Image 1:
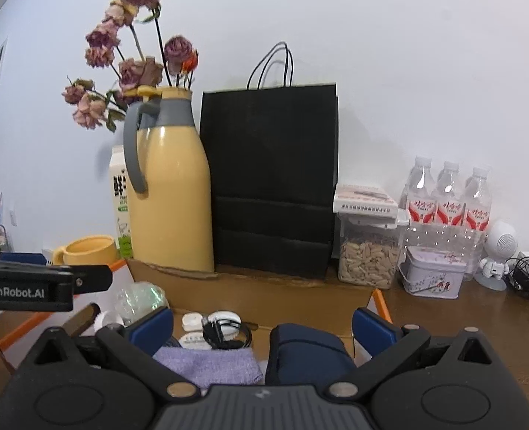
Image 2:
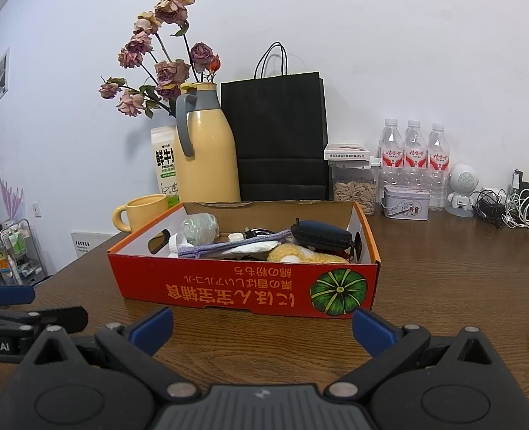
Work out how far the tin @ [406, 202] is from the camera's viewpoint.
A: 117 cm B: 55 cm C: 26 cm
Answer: B
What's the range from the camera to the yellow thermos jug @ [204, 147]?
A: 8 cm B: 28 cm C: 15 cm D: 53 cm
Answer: D
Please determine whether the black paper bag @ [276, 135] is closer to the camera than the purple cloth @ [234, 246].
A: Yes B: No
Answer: B
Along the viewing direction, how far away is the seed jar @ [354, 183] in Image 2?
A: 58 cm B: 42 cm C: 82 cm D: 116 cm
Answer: A
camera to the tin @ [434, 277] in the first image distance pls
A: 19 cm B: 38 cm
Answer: B
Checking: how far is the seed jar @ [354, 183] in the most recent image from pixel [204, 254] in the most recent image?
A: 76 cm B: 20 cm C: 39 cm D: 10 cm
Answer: C
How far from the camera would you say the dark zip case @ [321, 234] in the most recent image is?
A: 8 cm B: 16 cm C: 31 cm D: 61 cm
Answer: C
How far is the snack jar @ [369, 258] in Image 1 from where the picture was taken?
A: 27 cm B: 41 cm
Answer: B
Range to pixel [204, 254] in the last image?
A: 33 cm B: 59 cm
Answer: A
